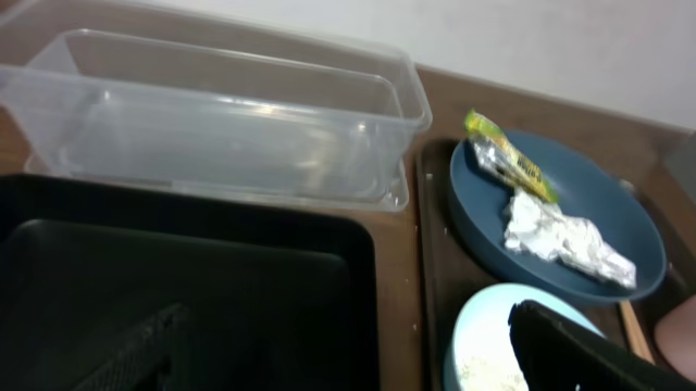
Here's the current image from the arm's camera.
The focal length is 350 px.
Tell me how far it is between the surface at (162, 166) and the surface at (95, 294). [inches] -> approx. 4.3 inches
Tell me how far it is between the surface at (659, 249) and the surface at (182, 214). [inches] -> approx. 15.7 inches
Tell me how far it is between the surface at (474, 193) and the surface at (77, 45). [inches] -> approx. 15.8 inches
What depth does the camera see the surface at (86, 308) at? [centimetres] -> approx. 22.7 centimetres
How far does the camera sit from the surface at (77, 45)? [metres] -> approx. 0.312 metres
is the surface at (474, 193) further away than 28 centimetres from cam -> yes
